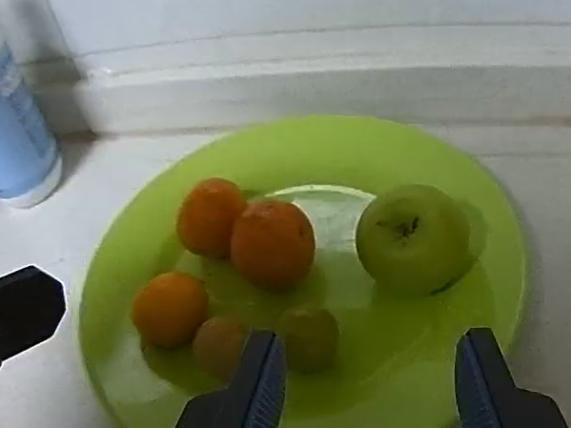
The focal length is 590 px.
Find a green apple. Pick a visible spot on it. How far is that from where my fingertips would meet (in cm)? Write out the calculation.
Where the fingertips would meet: at (374, 348), depth ≈ 12.9 cm
Green apple: at (415, 236), depth ≈ 24.6 cm
Forward = object depth - fingertip depth = 24.6 - 12.9 = 11.7 cm
Right of the fingertips ≈ 1.8 cm
Down from the fingertips ≈ -1.5 cm
Straight-line distance = sqrt(forward^2 + right^2 + down^2) = sqrt(11.7^2 + 1.8^2 + (-1.5)^2) = 11.9 cm
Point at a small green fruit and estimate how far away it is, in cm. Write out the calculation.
Pixel: (312, 337)
Edges: (304, 306), (316, 372)
Apparent size = sqrt((316 - 304)^2 + (372 - 306)^2) = 67 px
True size ≈ 2.9 cm
Distance = focal length * true size / apparent size = 590 * 2.9 / 67 = 25.5 cm
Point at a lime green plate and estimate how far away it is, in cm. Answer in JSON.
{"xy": [377, 397], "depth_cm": 23.0}
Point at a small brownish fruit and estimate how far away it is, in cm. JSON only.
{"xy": [221, 342], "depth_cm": 24.0}
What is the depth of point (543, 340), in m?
0.252
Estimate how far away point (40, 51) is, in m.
0.380
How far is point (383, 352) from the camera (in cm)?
25.3
